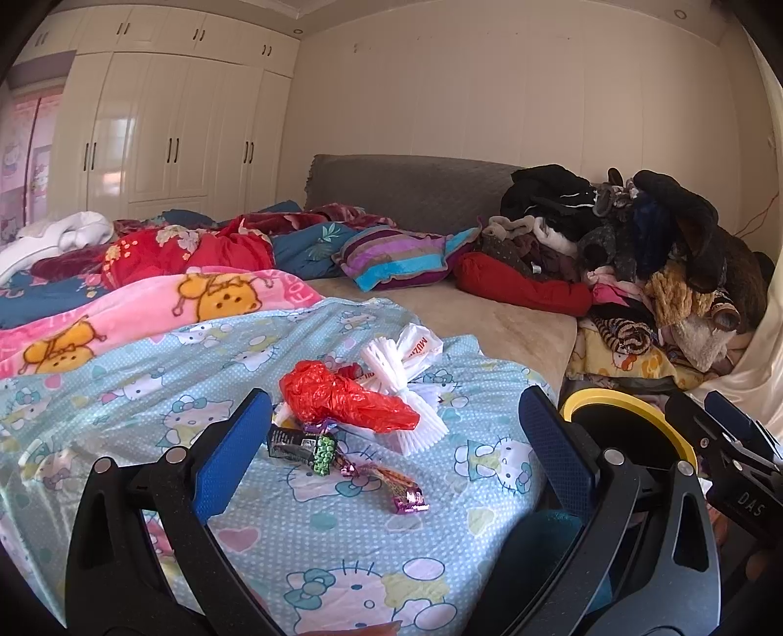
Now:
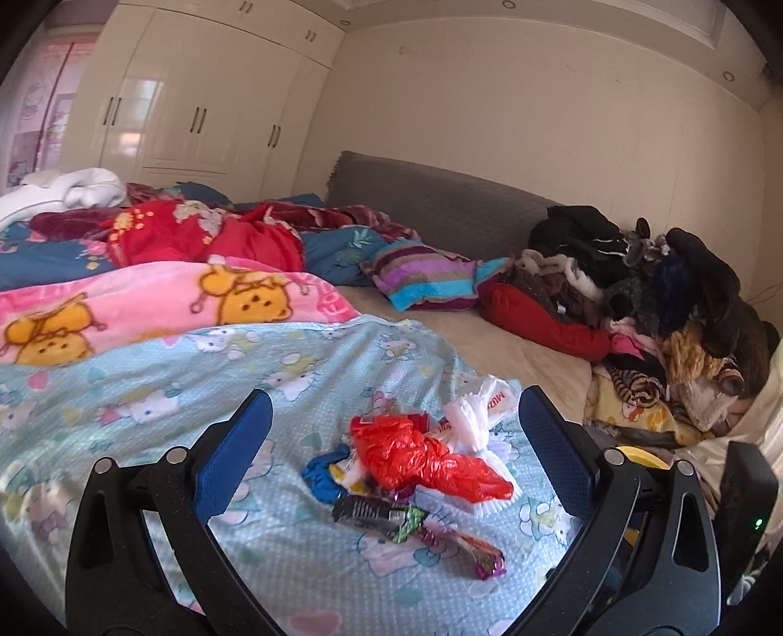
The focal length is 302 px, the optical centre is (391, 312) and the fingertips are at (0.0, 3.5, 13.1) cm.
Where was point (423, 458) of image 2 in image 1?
[328, 391]
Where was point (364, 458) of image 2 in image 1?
[285, 397]
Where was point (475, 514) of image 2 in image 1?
[403, 453]
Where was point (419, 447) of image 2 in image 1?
[326, 382]
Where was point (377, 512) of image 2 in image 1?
[291, 439]
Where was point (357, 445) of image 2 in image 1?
[282, 388]
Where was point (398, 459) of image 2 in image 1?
[306, 392]
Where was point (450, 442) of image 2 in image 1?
[374, 385]
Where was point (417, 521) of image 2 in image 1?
[330, 450]
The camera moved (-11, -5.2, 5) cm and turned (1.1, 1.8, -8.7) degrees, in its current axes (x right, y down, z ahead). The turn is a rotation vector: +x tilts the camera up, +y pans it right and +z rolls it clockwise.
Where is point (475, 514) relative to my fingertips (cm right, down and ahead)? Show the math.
Match in image 1: (403, 453)
Lens distortion: too large to triangulate
Depth by eye ~ 26.0 cm
Right of the camera ~ 9.0 cm
Down from the camera ~ 21.6 cm
From the fingertips = (right, down, depth) - fingertips = (9.0, 21.6, 26.0) - (0.0, 3.5, 13.1) = (9.0, 18.1, 12.9) cm
Between the fingers? no
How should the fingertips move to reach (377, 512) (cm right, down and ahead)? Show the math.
Match in image 1: (291, 439)
Lens distortion: too large to triangulate
Depth by eye ~ 20.5 cm
Right of the camera ~ -1.1 cm
Down from the camera ~ 16.2 cm
From the fingertips = (right, down, depth) - fingertips = (-1.1, 16.2, 20.5) - (0.0, 3.5, 13.1) = (-1.1, 12.7, 7.4) cm
Between the fingers? no
